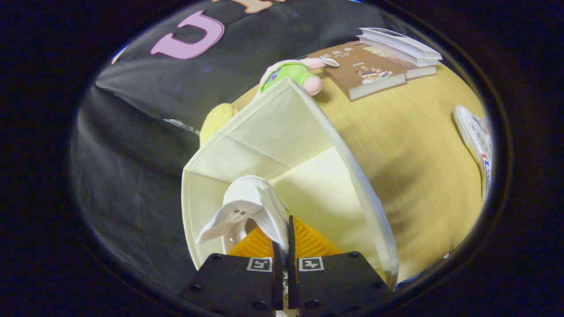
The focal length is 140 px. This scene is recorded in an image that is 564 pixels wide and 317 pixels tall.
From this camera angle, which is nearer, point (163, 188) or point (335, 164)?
point (335, 164)

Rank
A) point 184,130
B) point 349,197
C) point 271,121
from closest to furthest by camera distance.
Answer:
point 271,121
point 349,197
point 184,130

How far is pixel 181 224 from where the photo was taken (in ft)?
1.61

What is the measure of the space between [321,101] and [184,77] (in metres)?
0.60

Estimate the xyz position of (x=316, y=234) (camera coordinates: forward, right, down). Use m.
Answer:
(0.101, 0.025, 0.065)

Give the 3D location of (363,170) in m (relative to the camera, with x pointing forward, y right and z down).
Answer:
(0.207, 0.126, 0.011)

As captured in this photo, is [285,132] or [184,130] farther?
[184,130]

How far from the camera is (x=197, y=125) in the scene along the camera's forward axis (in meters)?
0.68

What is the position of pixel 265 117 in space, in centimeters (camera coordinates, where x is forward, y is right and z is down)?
(13.6, -1.9, -5.3)

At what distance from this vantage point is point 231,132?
14.2 cm

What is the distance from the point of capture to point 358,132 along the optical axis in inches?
8.94

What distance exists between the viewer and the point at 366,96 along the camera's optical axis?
0.750 feet

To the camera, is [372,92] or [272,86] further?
[372,92]

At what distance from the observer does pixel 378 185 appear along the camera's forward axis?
188 mm

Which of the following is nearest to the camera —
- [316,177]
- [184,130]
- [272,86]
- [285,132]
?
[272,86]

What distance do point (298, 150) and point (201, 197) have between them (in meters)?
0.16

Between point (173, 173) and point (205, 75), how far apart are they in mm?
548

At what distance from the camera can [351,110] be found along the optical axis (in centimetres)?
24.4

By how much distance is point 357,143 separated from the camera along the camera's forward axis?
0.22 metres

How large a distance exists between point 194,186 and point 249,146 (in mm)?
103

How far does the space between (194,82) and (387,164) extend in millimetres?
746

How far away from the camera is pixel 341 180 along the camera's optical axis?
21.2cm

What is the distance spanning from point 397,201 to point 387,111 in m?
0.19
